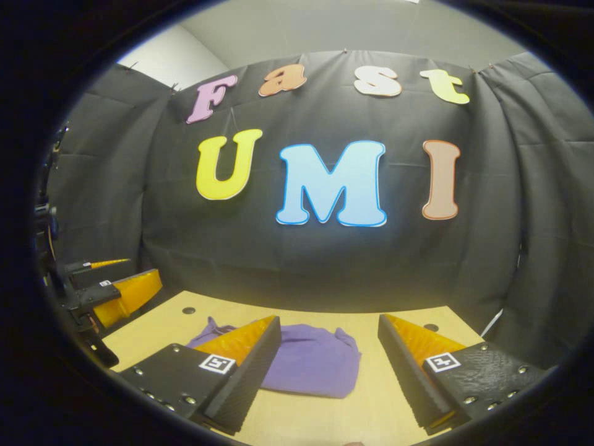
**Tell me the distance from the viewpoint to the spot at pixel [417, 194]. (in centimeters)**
about 53.6 cm

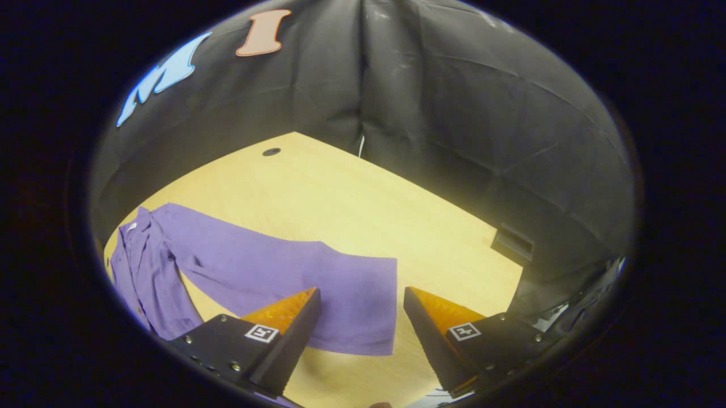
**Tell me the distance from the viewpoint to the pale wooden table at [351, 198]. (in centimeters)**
about 29.9 cm

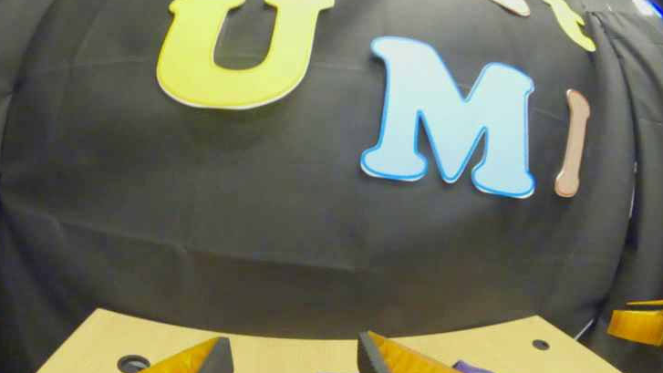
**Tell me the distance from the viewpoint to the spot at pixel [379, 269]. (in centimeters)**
about 54.0 cm

